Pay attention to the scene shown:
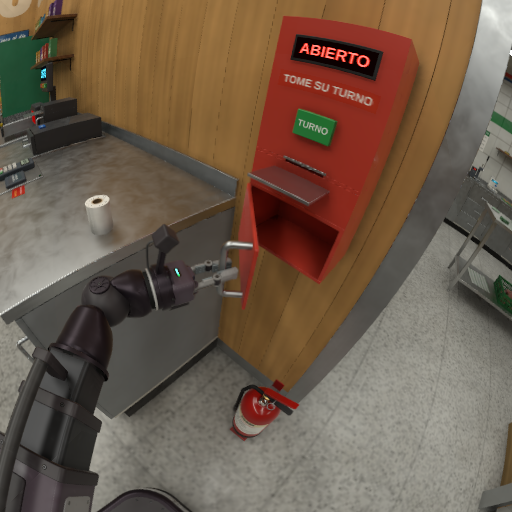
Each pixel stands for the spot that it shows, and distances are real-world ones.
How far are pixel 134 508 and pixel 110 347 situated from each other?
774 mm

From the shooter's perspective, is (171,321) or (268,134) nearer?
(268,134)

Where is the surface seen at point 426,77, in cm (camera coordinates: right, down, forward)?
(32.0, -33.5, 32.8)

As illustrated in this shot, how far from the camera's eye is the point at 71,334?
23.1cm

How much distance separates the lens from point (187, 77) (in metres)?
0.675

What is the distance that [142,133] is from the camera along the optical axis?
952mm

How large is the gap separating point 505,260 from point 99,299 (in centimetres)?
518.8

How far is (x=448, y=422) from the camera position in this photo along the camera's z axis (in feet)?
3.530

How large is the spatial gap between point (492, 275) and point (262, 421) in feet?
12.560

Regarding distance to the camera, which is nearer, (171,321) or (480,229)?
(171,321)

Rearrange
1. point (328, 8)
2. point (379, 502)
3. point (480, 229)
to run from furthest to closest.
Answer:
point (480, 229) > point (379, 502) > point (328, 8)

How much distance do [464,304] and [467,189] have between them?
2.193 metres

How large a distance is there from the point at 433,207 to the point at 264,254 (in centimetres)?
51.0

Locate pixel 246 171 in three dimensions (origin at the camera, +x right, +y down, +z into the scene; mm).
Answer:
(-27, -240, 708)

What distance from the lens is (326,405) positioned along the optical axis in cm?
116.6

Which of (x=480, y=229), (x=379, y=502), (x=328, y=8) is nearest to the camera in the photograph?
(x=328, y=8)

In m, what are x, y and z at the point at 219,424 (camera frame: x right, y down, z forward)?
(-0.170, 0.784, 1.018)

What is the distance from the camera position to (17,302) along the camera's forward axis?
0.343 meters

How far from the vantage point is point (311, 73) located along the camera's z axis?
340mm

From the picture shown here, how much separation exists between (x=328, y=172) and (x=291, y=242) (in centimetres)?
23.1

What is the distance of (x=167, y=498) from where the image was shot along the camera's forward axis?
55.6cm

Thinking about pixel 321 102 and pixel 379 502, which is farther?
pixel 379 502

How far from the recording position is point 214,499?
2.407ft
